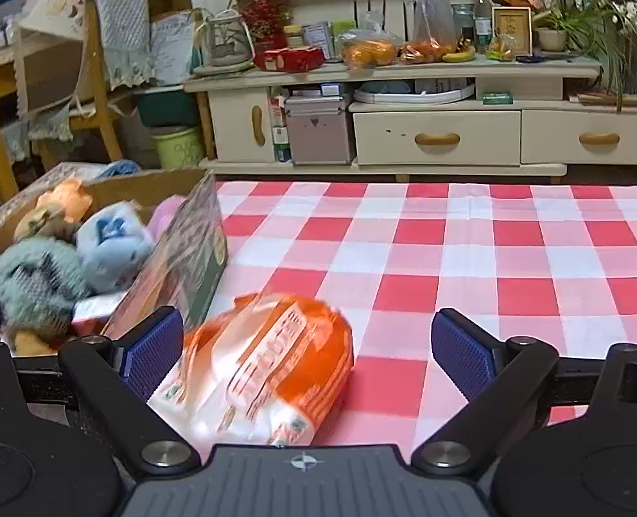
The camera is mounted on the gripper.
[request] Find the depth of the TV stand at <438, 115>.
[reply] 1.36m.
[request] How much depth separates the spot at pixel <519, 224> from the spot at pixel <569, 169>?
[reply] 0.94m.
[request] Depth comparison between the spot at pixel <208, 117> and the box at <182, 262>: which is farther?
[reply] The spot at pixel <208, 117>.
